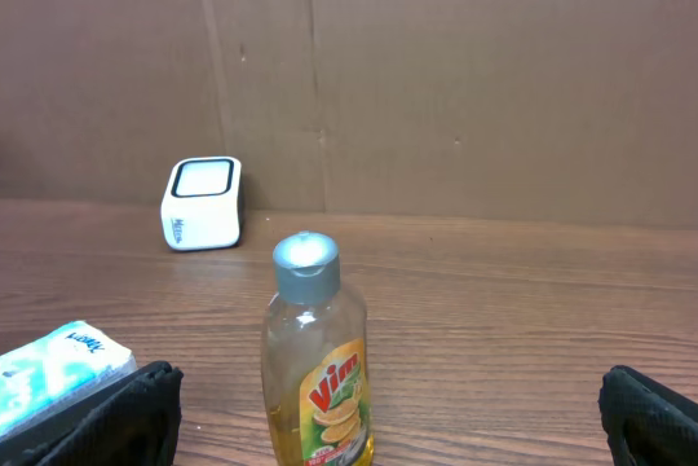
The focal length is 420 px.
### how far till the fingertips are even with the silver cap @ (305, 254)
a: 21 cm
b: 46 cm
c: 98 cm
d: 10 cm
d

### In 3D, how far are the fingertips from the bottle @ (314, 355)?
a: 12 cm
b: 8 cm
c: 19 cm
a

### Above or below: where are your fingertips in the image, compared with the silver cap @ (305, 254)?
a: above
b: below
b

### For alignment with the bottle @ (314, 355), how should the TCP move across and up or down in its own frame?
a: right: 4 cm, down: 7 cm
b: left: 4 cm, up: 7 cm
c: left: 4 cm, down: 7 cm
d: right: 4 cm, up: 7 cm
c

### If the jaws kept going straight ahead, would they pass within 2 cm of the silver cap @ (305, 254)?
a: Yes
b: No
b

